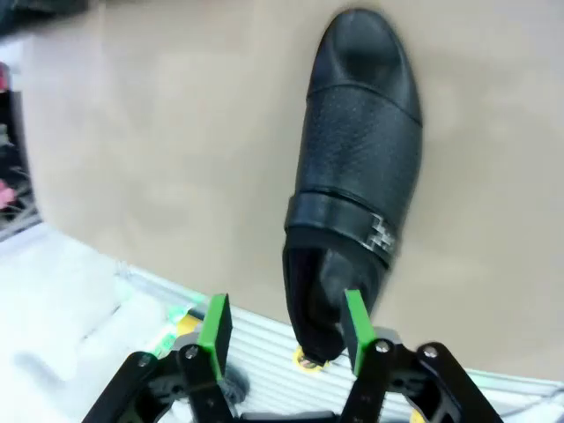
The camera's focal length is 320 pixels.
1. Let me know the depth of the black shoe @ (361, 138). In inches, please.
8.0 inches.
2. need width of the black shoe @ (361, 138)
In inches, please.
Approximately 3.3 inches.
